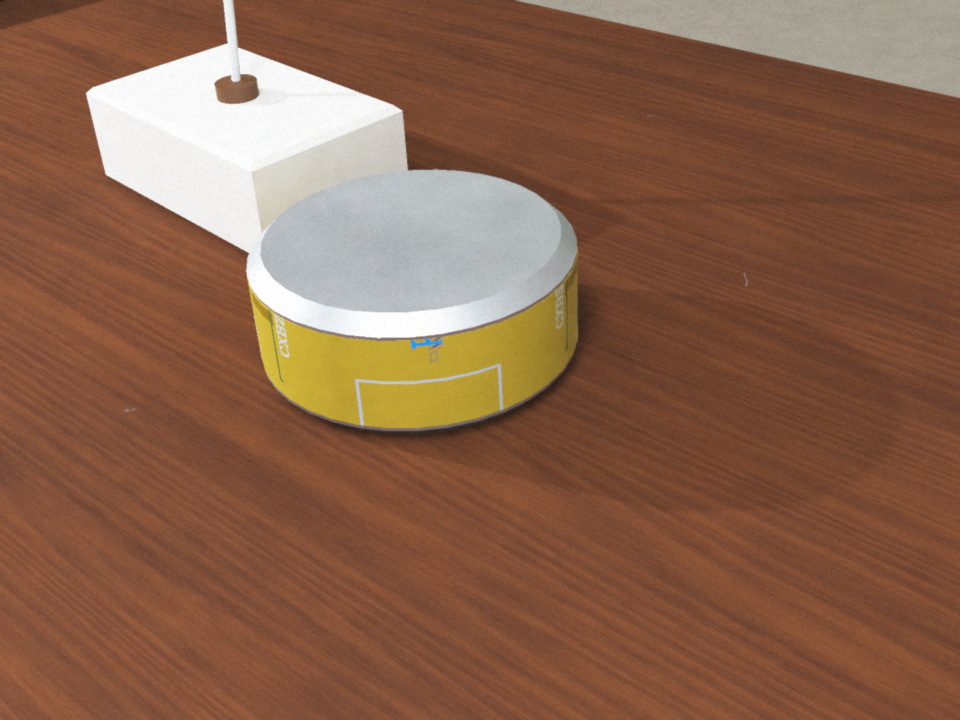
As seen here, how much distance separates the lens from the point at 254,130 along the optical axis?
0.37 metres

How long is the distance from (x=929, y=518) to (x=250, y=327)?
7.33 inches

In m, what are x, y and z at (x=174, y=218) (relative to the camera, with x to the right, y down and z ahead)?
(-0.102, -0.047, 0.402)

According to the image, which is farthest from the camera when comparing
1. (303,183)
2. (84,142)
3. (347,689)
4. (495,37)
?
(495,37)

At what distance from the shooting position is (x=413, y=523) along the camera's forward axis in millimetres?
270

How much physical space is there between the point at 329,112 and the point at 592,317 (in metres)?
0.11

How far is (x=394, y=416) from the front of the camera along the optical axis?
11.38 inches

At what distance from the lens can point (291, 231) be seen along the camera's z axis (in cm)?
31.4

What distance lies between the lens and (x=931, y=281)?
345 millimetres

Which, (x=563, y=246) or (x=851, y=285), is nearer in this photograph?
(x=563, y=246)

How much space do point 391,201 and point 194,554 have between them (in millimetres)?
112

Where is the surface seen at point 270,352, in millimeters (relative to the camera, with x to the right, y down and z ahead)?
(-52, -2, 302)

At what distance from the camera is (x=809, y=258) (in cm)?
35.9

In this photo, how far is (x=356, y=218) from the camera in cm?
31.8

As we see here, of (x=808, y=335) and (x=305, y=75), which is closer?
(x=808, y=335)

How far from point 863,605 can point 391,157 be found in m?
0.21

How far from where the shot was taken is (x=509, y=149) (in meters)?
0.43

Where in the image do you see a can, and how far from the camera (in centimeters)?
(415,300), 28.2 centimeters
